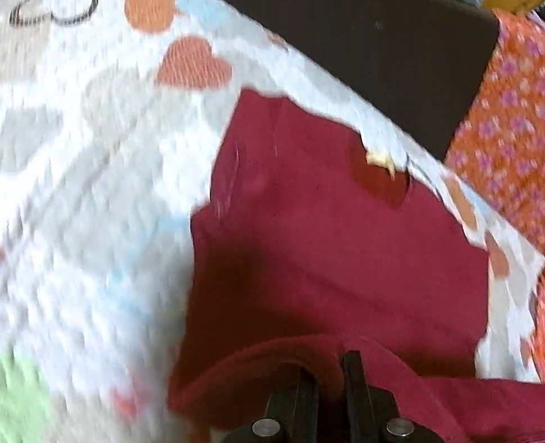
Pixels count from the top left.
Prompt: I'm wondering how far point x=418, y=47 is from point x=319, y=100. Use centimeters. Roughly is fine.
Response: 19 centimeters.

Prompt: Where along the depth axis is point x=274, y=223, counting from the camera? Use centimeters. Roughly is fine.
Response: 30 centimeters.

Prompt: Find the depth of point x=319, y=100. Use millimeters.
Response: 431 millimeters.

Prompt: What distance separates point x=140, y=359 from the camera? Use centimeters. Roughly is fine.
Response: 21 centimeters.

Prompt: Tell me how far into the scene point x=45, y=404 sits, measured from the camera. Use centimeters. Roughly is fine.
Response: 16 centimeters.

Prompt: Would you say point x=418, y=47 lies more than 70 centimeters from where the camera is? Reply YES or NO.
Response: NO.

